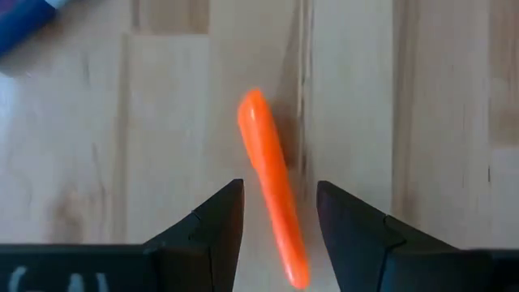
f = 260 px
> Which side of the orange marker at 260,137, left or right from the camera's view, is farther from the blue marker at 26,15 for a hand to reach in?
Right
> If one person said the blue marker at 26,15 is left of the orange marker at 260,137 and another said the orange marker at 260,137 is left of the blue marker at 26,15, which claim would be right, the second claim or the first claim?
The first claim
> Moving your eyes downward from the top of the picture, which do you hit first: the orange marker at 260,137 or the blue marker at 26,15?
The blue marker
